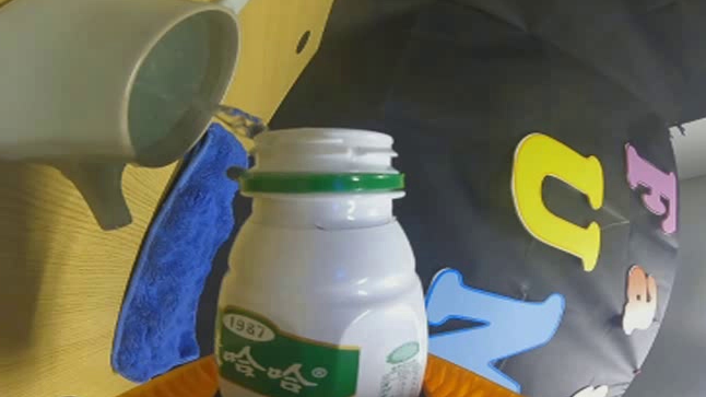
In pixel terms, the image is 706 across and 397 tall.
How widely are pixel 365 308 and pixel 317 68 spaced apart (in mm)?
653

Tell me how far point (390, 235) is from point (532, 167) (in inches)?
24.77

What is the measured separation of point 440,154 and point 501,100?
0.218 m

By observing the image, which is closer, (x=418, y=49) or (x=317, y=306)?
(x=317, y=306)

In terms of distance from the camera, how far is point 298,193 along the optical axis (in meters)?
0.074

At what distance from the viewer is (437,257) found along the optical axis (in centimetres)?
57.1

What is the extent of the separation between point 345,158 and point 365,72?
2.037 feet

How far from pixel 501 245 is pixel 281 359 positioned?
608 millimetres

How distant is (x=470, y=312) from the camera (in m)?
0.547

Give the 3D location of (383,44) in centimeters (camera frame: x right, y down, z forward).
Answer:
(7.9, -37.7, 62.8)

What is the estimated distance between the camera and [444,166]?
1.955ft

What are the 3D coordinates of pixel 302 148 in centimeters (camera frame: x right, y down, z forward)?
(-1.2, -1.4, 7.8)

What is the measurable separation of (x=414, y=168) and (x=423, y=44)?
1.079ft

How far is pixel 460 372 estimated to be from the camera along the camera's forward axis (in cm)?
10.5

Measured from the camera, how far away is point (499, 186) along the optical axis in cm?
59.3

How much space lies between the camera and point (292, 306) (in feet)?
0.229

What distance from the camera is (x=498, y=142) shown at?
597 mm

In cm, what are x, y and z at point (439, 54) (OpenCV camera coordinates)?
(20.1, -35.9, 62.6)

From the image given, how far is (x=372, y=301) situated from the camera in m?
0.074

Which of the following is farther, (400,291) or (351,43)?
(351,43)

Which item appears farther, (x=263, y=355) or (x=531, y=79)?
(x=531, y=79)
